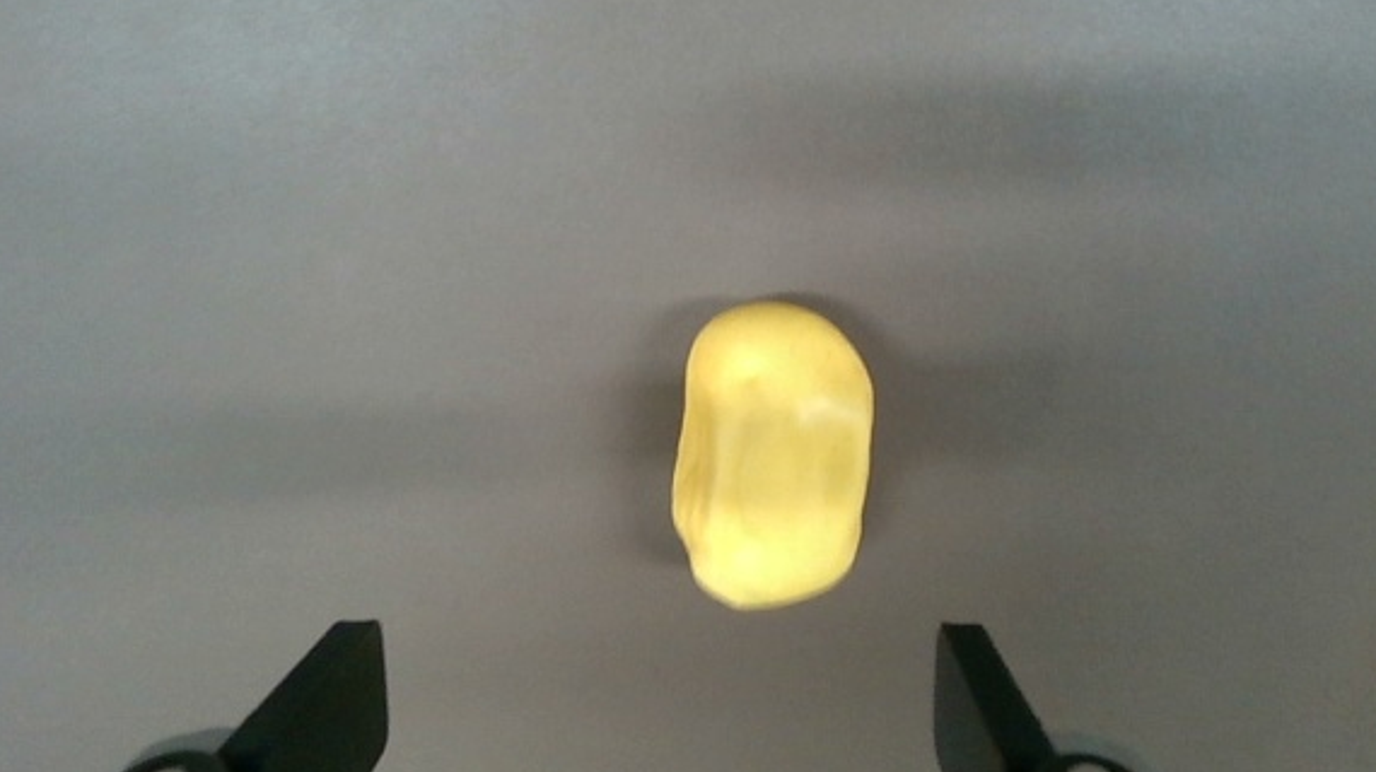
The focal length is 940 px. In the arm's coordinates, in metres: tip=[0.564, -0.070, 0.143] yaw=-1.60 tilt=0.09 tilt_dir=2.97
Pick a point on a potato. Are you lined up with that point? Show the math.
Potato: at (773, 454)
Spot straight below the gripper: (685, 503)
Offset right in the picture ≈ 0.024 m
Offset up in the picture ≈ 0.017 m
Picture right, in the arm's axes = (cos(yaw), sin(yaw)) = (cos(-1.60), sin(-1.60)) = (-0.029, -1.000)
Picture up, in the arm's axes = (-sin(yaw), cos(yaw)) = (1.000, -0.029)
Move = offset right · picture right + offset up · picture up = 0.024 · (-0.029, -1.000) + 0.017 · (1.000, -0.029) = (0.016, -0.024) m
New position = tip + move = (0.564, -0.070) + (0.016, -0.024) = (0.580, -0.094) m
Length of the move = √(0.016² + (-0.024)²) = 0.029 m
Lined up (within 0.02 m)? 0.029 ≥ 0.02, so no
